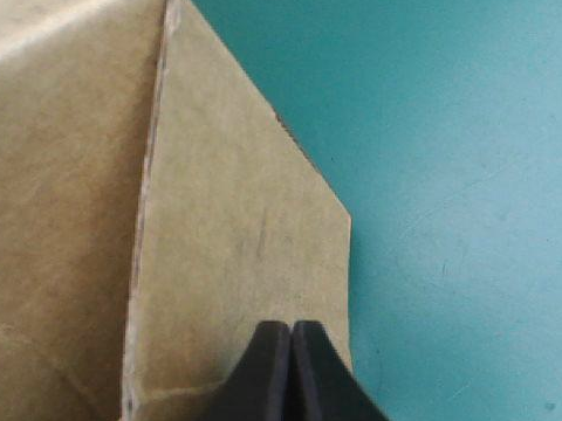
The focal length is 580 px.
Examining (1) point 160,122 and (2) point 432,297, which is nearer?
(1) point 160,122

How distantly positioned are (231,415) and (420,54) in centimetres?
26.7

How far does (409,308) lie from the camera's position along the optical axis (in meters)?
0.29

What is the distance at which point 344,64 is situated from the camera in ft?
1.05

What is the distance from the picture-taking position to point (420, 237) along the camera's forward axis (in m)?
0.29

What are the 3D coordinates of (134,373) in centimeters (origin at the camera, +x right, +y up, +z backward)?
(-2.5, -2.7, -9.7)

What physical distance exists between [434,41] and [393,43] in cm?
2.1

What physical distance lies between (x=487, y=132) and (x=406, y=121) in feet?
0.13

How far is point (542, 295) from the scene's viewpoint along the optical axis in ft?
0.90

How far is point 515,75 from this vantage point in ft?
0.97

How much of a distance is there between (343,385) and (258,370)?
14 millimetres

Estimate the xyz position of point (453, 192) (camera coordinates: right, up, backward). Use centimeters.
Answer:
(8.7, 0.9, -29.2)

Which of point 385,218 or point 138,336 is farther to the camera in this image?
point 385,218

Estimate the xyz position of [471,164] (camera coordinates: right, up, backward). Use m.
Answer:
(0.096, 0.023, -0.292)

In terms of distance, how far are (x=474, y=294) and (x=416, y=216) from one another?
0.05 metres

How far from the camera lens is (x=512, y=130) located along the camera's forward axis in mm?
290

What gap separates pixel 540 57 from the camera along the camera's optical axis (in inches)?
11.56

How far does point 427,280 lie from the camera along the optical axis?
11.32 inches

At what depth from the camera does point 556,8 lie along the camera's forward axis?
296 millimetres

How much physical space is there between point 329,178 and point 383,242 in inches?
1.77

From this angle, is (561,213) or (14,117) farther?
(561,213)
